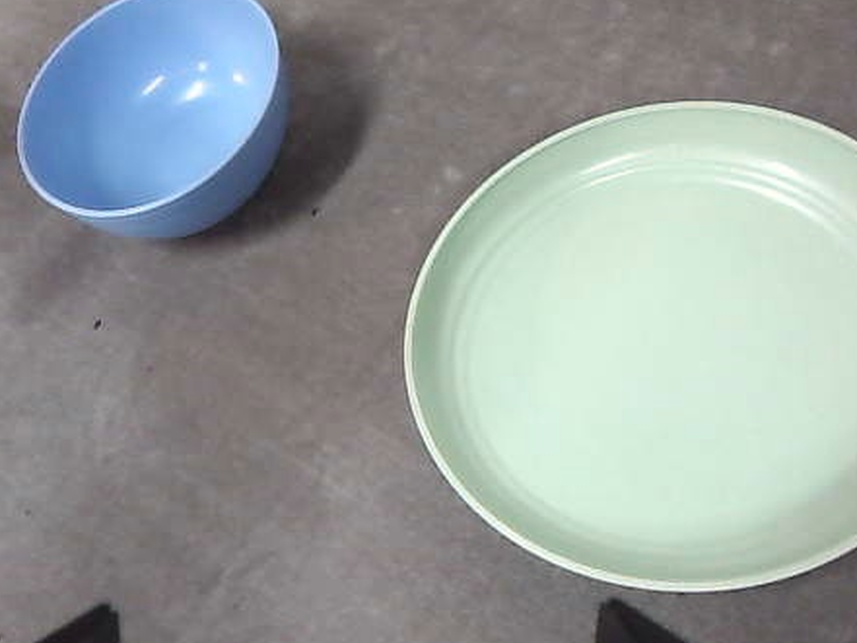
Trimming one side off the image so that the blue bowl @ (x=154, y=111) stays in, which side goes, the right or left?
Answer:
Right
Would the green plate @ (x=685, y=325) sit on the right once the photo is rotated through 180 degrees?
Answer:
No
